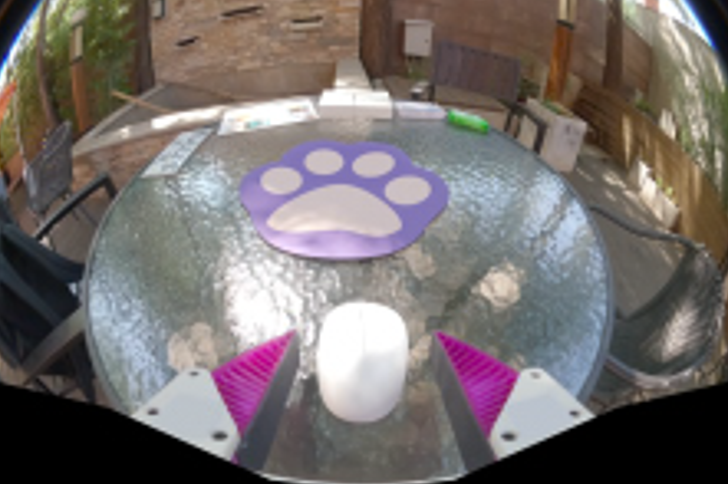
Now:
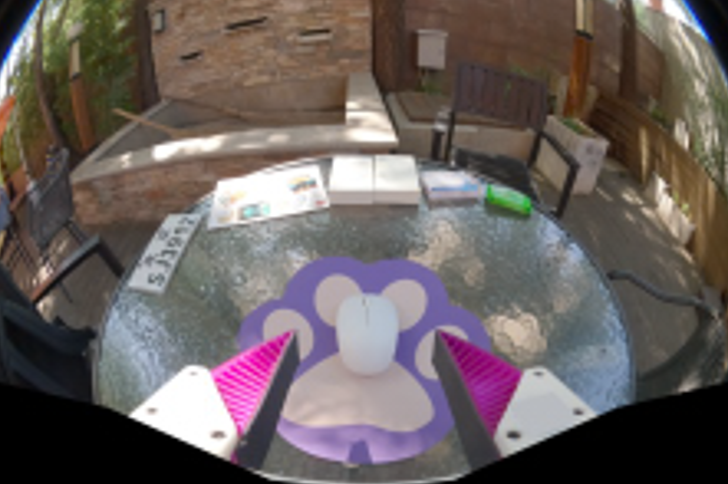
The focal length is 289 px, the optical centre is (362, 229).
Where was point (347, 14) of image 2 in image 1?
[338, 4]
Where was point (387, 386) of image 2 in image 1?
[360, 206]
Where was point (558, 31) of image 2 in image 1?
[543, 23]
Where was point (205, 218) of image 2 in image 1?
[215, 130]
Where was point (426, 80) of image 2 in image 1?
[412, 67]
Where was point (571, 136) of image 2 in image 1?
[550, 116]
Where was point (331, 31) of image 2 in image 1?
[322, 19]
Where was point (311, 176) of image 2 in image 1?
[304, 104]
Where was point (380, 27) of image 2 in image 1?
[369, 16]
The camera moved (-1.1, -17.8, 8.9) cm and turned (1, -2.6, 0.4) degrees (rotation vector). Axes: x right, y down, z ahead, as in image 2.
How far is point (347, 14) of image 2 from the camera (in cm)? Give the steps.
In image 1: (338, 4)
Lens distortion: too large to triangulate
Depth ≈ 228.9 cm
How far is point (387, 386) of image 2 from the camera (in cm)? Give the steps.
In image 1: (360, 206)
Lens distortion: too large to triangulate
Depth ≈ 25.6 cm
